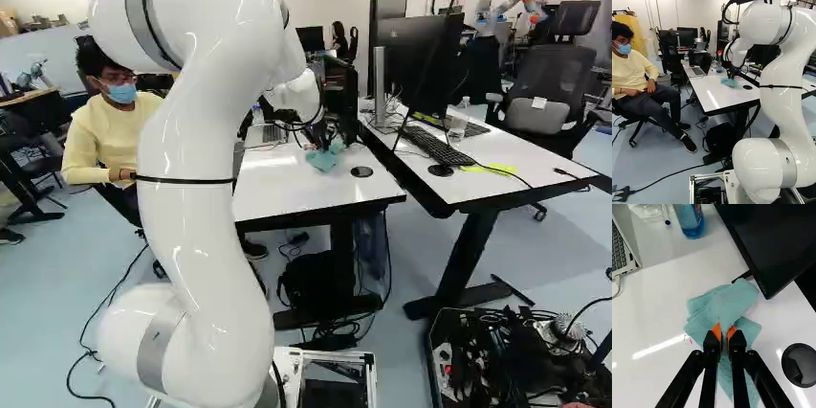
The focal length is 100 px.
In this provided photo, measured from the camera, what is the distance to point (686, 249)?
0.324m

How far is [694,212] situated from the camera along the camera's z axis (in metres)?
0.274

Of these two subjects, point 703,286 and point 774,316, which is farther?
point 703,286

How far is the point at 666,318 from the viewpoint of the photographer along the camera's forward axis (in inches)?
10.41

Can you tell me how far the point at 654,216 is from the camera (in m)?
0.386

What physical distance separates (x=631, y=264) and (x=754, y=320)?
0.375 meters

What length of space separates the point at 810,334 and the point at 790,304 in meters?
0.081

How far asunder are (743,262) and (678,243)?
21.3cm

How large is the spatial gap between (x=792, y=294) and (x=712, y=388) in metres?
0.277

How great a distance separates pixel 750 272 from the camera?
0.800ft

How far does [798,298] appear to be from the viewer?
0.784 ft

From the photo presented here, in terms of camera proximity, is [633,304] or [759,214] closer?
[759,214]

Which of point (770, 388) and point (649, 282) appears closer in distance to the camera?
point (770, 388)

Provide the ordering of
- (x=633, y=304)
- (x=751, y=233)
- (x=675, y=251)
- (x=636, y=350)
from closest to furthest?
(x=751, y=233) → (x=636, y=350) → (x=633, y=304) → (x=675, y=251)

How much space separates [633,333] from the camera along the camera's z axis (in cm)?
26.3

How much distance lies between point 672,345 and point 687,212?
0.332 meters

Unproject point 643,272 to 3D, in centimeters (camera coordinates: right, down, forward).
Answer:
(-20.1, -9.4, 31.5)

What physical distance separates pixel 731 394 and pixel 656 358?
179mm

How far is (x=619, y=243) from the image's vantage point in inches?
13.56

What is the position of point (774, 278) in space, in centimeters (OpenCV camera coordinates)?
(9.9, -4.5, 15.7)

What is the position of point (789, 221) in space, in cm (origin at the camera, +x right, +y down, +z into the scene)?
(8.1, -9.1, 10.2)

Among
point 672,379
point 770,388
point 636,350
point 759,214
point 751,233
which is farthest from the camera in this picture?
point 636,350

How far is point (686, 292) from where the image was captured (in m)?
0.280
